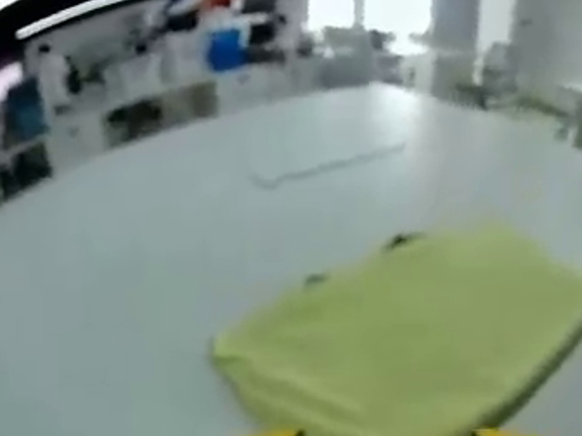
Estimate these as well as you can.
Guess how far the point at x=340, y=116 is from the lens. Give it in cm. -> The point at x=340, y=116 has a depth from the camera of 95.4 cm.
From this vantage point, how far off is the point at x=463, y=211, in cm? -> In this image, the depth of the point at x=463, y=211 is roughly 47.8 cm.
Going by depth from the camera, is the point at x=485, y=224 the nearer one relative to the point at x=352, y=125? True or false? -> True.
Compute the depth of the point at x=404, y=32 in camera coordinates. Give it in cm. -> Along the camera's viewing axis, the point at x=404, y=32 is 448.1 cm out.
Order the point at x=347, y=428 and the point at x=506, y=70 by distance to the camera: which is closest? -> Looking at the point at x=347, y=428 and the point at x=506, y=70, what sits nearer the lens is the point at x=347, y=428.
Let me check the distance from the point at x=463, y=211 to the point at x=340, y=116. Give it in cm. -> The point at x=463, y=211 and the point at x=340, y=116 are 55.4 cm apart.
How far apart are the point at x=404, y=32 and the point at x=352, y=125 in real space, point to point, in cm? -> The segment joining the point at x=404, y=32 and the point at x=352, y=125 has a length of 450.2 cm.
